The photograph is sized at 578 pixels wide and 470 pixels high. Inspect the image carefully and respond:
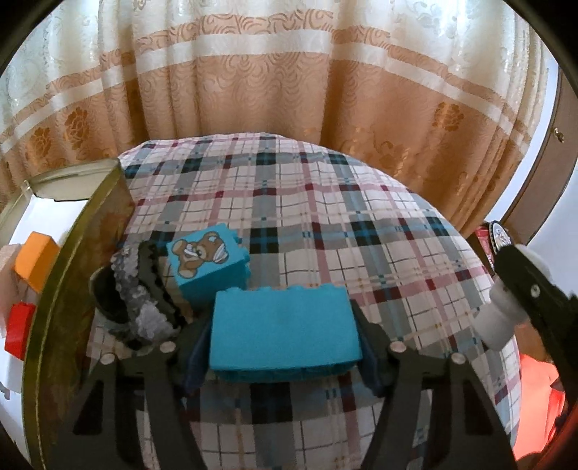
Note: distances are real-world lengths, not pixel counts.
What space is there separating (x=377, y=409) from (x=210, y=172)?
0.792 ft

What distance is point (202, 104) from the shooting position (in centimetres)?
25.9

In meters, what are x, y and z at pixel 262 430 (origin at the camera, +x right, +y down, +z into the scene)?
(-0.010, 0.092, 0.083)

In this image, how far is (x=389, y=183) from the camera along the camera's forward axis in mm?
211

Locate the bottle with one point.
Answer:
(500, 317)

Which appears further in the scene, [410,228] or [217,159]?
[217,159]

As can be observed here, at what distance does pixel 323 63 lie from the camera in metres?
0.206

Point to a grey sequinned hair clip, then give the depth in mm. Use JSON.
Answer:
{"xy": [141, 293], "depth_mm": 99}

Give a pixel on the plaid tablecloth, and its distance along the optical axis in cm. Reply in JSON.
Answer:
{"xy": [325, 217], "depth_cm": 17.7}

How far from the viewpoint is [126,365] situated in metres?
0.062

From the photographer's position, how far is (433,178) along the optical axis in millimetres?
465

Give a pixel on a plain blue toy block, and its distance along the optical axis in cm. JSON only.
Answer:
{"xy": [285, 329], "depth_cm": 8.9}

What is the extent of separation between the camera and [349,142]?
1.101ft

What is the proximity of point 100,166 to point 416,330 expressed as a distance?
285mm

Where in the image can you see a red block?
(19,325)

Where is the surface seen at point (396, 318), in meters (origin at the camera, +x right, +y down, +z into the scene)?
(0.074, 0.046, 0.125)

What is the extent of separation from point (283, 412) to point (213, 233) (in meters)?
0.106

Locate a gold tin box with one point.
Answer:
(72, 289)

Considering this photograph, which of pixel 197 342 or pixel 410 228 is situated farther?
pixel 410 228

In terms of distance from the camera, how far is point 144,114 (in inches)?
10.68

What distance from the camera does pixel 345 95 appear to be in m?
0.280

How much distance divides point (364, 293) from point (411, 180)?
0.510m
